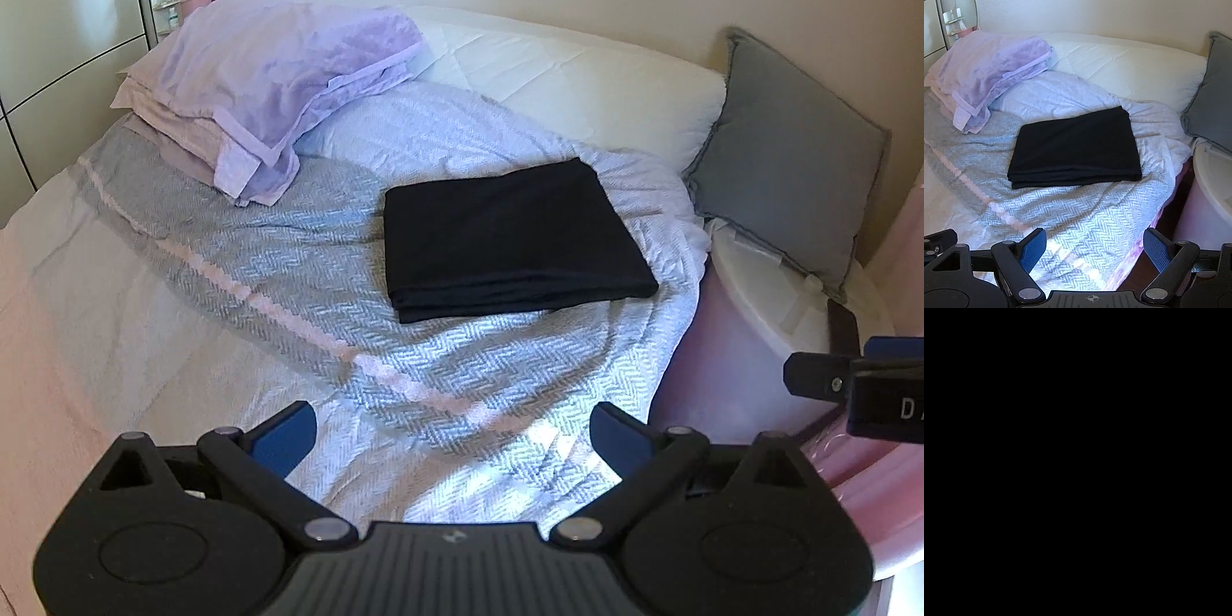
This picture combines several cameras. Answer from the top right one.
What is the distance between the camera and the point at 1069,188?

Looks like 50.1 cm.

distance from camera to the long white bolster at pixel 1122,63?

Somewhere near 70.7 cm.

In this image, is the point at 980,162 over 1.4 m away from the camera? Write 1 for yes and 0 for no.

0

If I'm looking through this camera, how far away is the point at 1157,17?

Looks like 66.0 cm.

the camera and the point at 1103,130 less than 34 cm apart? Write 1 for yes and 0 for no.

0

